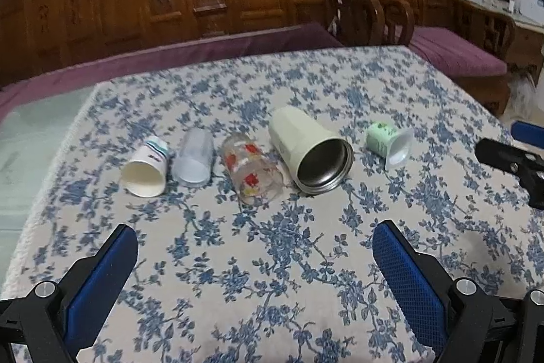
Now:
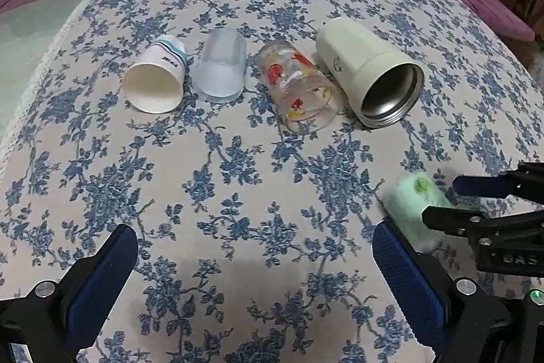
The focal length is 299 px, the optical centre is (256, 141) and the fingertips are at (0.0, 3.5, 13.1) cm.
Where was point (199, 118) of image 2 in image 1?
[179, 200]
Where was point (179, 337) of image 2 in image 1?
[162, 353]
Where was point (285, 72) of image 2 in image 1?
[237, 160]
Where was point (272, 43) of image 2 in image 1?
[233, 136]
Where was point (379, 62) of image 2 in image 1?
[305, 142]
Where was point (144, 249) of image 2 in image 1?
[139, 292]
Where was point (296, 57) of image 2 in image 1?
[246, 146]
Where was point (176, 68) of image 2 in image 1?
[159, 163]
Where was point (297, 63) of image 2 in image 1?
[246, 152]
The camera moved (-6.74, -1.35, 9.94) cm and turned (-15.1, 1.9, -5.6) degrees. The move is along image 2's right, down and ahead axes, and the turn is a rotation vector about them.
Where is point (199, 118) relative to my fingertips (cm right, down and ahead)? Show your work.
In image 1: (179, 200)
Lens distortion: too large to triangulate
Depth ≈ 33.6 cm
Right of the camera = (x - centre x) · depth / focal length = (199 - 256) · 33.6 / 299 = -6.4 cm
Down from the camera = (y - centre y) · depth / focal length = (118 - 141) · 33.6 / 299 = -2.6 cm
Offset = (right, down, depth) - fingertips = (-6.4, -2.6, 33.6) - (0.0, 3.5, 13.1) = (-6.4, -6.1, 20.5) cm
Is that point where the fingertips would close? no
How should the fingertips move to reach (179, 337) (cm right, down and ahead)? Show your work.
In image 1: (162, 353)
Lens distortion: too large to triangulate
Depth ≈ 19.8 cm
Right of the camera ≈ -6.2 cm
Down from the camera ≈ 15.8 cm
Offset = (right, down, depth) - fingertips = (-6.2, 15.8, 19.8) - (0.0, 3.5, 13.1) = (-6.2, 12.3, 6.7) cm
Is that point where the fingertips would close? no
